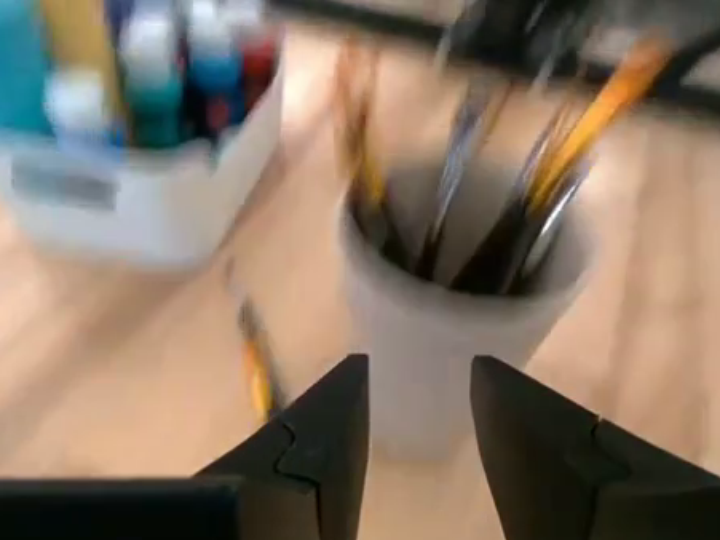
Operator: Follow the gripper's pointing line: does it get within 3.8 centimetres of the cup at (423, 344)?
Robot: yes
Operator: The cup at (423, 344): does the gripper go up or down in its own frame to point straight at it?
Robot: Shift down.
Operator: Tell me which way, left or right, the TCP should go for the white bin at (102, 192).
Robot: My answer: left.
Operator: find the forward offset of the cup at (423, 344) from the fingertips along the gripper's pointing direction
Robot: 6.1 centimetres ahead.
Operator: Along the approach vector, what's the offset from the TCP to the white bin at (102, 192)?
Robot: 17.3 centimetres more.
